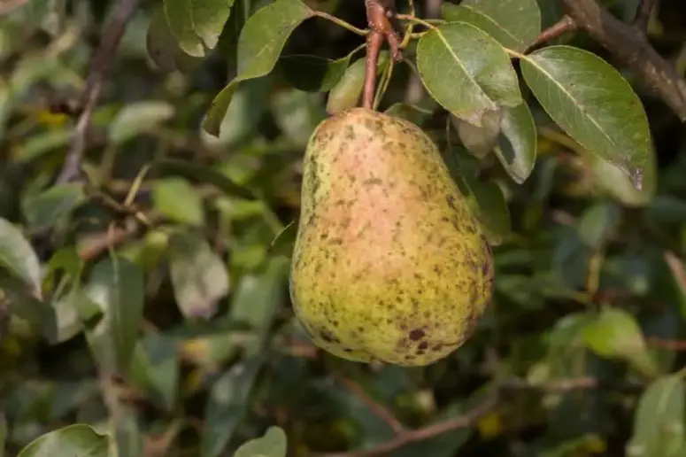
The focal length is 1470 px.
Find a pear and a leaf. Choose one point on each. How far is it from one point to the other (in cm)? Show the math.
Pear: pixel (385, 244), depth ≈ 49.7 cm
Leaf: pixel (592, 104), depth ≈ 53.6 cm
Gap in the image plane ≈ 9.2 cm
Depth gap = 53.6 - 49.7 = 3.9 cm
Total distance = sqrt(gap in the image plane^2 + depth gap^2) = sqrt(9.2^2 + 3.9^2) = 10.0 cm
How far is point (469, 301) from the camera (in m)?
0.506
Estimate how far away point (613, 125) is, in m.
0.531
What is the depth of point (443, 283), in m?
0.500
